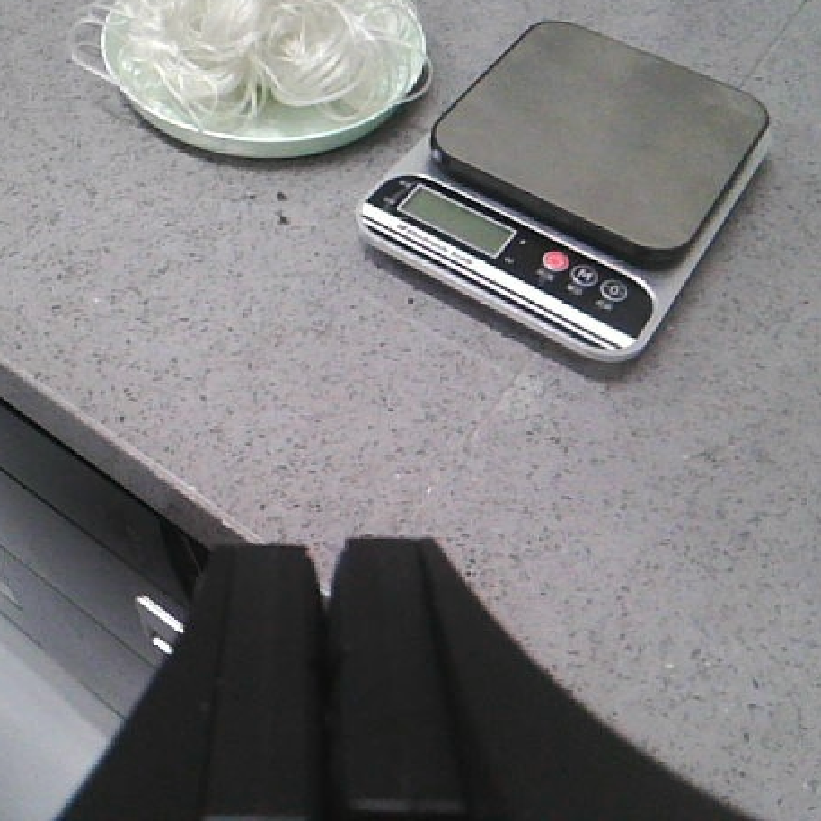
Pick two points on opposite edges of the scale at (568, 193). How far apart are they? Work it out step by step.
Actual size ≈ 14.1 cm
Edge pixels: (447, 111), (707, 247)
Size in pixels = √((707 − 447)² + (247 − 111)²) = 293 px
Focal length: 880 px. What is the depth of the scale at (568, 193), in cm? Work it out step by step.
Distance = focal length × actual size / size in pixels = 880 × 14.1 / 293 = 42.3 cm
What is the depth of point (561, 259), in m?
0.410
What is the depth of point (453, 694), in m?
0.083
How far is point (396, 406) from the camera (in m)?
0.383
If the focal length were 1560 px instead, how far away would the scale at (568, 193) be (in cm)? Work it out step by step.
Distance = focal length × actual size / size in pixels = 1560 × 14.1 / 293 = 75.1 cm
